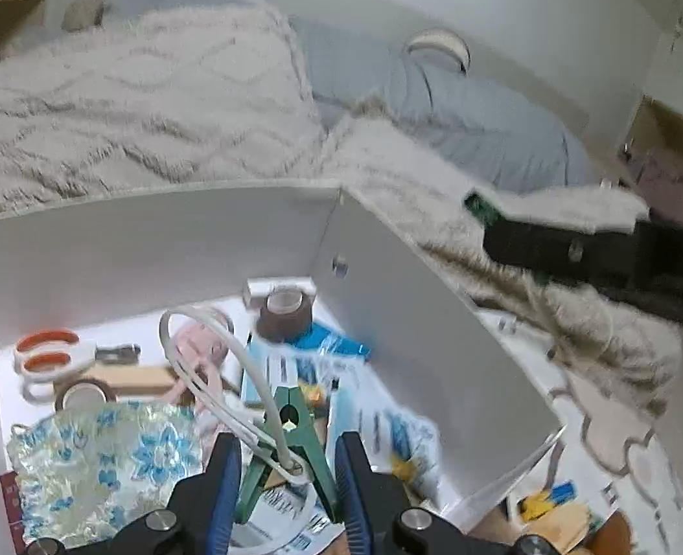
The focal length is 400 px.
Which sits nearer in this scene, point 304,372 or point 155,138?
point 304,372

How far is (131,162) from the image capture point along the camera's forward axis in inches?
14.53

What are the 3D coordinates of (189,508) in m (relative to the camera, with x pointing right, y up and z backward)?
(-0.033, -0.051, -0.073)

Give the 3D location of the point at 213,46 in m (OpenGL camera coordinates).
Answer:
(-0.164, 0.338, -0.478)

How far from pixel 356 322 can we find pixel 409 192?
0.748ft

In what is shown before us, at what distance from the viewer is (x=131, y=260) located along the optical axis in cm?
26.2

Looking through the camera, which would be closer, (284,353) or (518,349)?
(284,353)

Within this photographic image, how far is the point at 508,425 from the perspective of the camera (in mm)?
238

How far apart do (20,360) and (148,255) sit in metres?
0.12

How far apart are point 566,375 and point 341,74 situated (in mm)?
612

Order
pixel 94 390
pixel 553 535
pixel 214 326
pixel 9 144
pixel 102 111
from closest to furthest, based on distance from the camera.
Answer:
pixel 214 326
pixel 94 390
pixel 553 535
pixel 9 144
pixel 102 111

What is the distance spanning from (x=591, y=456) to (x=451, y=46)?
34.03 inches

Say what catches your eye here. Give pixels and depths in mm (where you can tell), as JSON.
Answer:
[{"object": "white open box", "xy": [153, 237], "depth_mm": 263}, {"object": "floral pouch", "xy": [101, 470], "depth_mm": 139}, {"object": "green clothespin", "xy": [289, 425]}]

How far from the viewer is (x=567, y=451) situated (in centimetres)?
34.7

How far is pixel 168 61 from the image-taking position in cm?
43.7

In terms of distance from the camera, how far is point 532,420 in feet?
0.73

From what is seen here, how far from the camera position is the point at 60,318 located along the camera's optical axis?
9.69 inches

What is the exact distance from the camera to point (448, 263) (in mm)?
459
